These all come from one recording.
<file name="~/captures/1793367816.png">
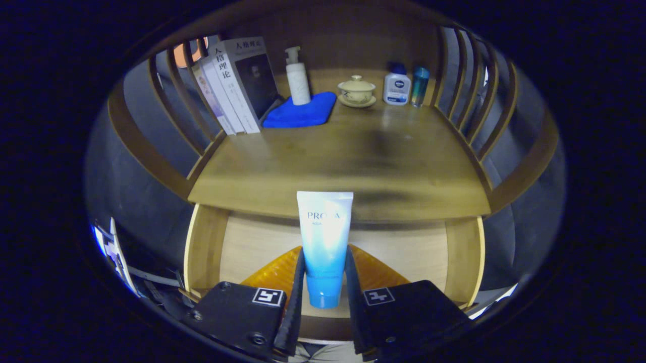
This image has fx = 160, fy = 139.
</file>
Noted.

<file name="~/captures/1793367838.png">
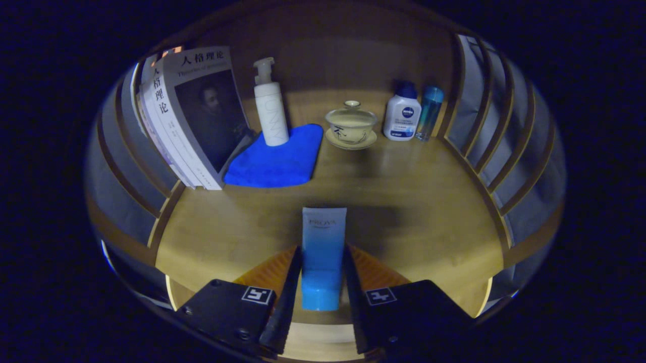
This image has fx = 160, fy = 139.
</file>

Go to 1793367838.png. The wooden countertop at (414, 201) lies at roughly 17.9 cm from the camera.
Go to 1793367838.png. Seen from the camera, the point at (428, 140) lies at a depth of 27.8 cm.
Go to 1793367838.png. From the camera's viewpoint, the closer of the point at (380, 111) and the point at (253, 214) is the point at (253, 214).
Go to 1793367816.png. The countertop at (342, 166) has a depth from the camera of 22.7 cm.
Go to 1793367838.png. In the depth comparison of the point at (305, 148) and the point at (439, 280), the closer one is the point at (439, 280).
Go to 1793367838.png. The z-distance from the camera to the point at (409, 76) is 18.9 cm.
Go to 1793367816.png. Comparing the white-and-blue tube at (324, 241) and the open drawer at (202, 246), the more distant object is the open drawer.
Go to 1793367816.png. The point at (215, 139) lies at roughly 28.6 cm from the camera.
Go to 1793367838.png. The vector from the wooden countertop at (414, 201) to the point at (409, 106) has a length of 17.4 cm.
